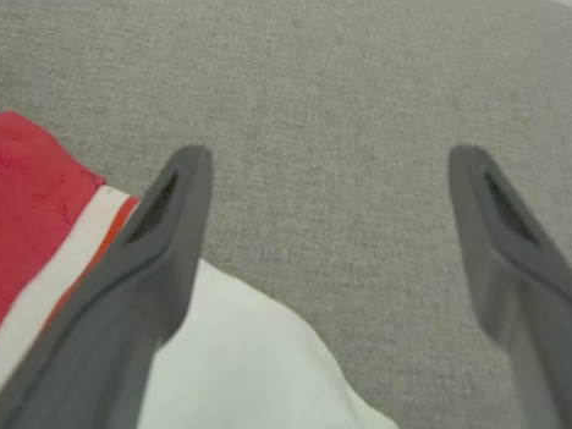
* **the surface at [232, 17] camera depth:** 11.7 inches
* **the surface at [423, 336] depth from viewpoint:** 8.4 inches
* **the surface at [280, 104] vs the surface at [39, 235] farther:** the surface at [280, 104]
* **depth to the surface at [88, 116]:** 9.4 inches
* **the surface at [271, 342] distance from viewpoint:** 7.2 inches
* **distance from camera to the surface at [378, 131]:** 10.4 inches
